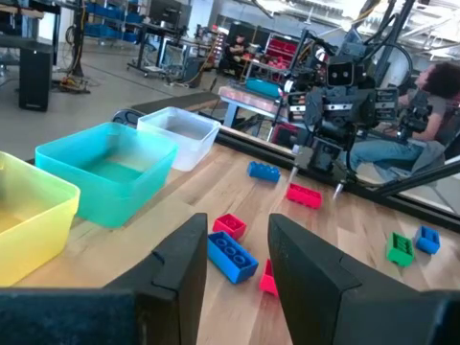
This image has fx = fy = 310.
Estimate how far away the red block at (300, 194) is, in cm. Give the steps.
Real size ≈ 6.5 cm
Opposite edges: (288, 190), (321, 202)
Size in the image = sqrt((321 - 288)^2 + (202 - 190)^2) = 35 px
Distance = focal length * real size / size in the image = 310 * 6.5 / 35 = 57.6 cm
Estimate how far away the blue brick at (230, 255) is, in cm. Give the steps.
Real size ≈ 3.4 cm
Opposite edges: (219, 267), (240, 246)
Size in the image = sqrt((240 - 219)^2 + (267 - 246)^2) = 30 px
Distance = focal length * real size / size in the image = 310 * 3.4 / 30 = 35.1 cm
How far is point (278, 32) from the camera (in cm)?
470.9
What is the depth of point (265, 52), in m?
4.84
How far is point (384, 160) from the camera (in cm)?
66.0
